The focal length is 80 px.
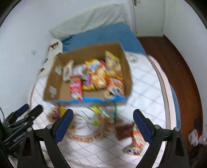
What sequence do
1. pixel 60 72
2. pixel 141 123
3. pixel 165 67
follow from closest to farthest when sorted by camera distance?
pixel 141 123
pixel 60 72
pixel 165 67

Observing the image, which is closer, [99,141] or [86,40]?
[99,141]

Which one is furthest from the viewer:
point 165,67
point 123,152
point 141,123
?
point 165,67

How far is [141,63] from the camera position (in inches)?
14.55

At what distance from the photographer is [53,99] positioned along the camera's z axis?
0.336 metres

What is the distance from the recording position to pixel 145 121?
7.6 cm

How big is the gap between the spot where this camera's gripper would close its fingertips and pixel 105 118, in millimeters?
203

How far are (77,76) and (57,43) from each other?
1388 millimetres

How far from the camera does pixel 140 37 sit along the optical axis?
1.461m

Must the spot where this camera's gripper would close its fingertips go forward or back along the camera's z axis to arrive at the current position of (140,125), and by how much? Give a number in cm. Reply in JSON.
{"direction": "back", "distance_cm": 4.6}

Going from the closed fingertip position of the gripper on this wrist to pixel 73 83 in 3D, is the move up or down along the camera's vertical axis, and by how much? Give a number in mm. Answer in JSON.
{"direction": "up", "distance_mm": 53}

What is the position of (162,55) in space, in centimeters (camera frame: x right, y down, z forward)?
(121.7, -64.6, 116.3)

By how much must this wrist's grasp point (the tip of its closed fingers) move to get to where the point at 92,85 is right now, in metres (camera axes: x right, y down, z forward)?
(-0.044, -0.046, 0.208)

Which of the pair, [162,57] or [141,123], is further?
[162,57]

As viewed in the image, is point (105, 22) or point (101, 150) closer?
point (101, 150)

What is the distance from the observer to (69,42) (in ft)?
4.206

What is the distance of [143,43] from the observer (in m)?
1.382

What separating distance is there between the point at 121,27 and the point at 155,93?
1.378 m

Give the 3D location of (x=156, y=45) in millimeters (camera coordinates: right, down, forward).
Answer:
(1202, -907, 1270)

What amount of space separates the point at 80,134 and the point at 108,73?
0.318 m

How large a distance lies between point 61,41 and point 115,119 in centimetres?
176.2

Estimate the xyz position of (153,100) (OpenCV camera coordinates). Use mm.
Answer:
(214, 53, 283)

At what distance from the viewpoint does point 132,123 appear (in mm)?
281

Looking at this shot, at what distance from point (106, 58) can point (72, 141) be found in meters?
0.456

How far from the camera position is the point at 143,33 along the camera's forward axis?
138.1 cm

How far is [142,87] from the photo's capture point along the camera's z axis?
0.316 m

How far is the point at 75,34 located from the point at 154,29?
181.2 cm
